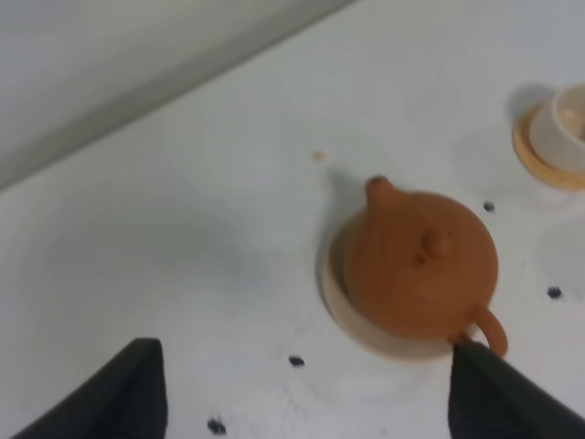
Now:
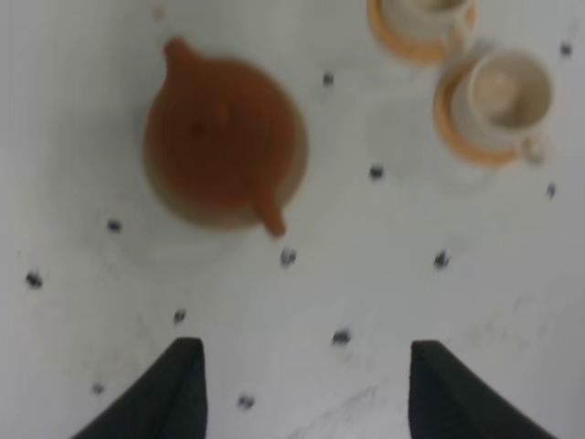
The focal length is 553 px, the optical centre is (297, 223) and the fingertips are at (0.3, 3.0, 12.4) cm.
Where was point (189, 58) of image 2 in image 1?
[394, 191]
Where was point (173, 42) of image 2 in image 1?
[375, 178]
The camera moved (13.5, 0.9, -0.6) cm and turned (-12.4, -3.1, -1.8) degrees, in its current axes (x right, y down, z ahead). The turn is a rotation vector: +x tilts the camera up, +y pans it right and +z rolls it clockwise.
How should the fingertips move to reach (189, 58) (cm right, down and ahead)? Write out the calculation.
In image 1: (394, 191)
Lens distortion: small
Without the rotation = (394, 191) rotated by (12.4, 3.1, 1.8) degrees = (432, 70)
Parallax in x = 432 - 189 = 243 px
Pixels from centre = 432 - 297 = 135 px
Depth = (focal length * move right - pixels from centre * move ahead) / parallax = (553 * 13.5 - 135 * (-0.6)) / 243 = (7465.5 - (-81)) / 243 = 7546.5 / 243 = 31.1 cm
Right of the camera = (x - centre x) * depth / focal length = (189 - 297) * 31.1 / 553 = -6.1 cm
Down from the camera = (y - centre y) * depth / focal length = (58 - 223) * 31.1 / 553 = -9.3 cm
From the fingertips = (right, down, depth) - fingertips = (-6.1, -9.3, 31.1) - (0.3, 3.0, 12.4) = (-6.4, -12.3, 18.7) cm
If I closed now, would that point be between the fingertips? no
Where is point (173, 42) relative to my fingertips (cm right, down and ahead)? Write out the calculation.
In image 1: (375, 178)
Lens distortion: small
Without the rotation = (375, 178) rotated by (12.4, 3.1, 1.8) degrees = (413, 55)
Parallax in x = 413 - 173 = 240 px
Pixels from centre = 413 - 297 = 116 px
Depth = (focal length * move right - pixels from centre * move ahead) / parallax = (553 * 13.5 - 116 * (-0.6)) / 240 = (7465.5 - (-69.6)) / 240 = 7535.1 / 240 = 31.4 cm
Right of the camera = (x - centre x) * depth / focal length = (173 - 297) * 31.4 / 553 = -7.0 cm
Down from the camera = (y - centre y) * depth / focal length = (42 - 223) * 31.4 / 553 = -10.3 cm
From the fingertips = (right, down, depth) - fingertips = (-7.0, -10.3, 31.4) - (0.3, 3.0, 12.4) = (-7.3, -13.3, 19.0) cm
If I closed now, would that point be between the fingertips? no
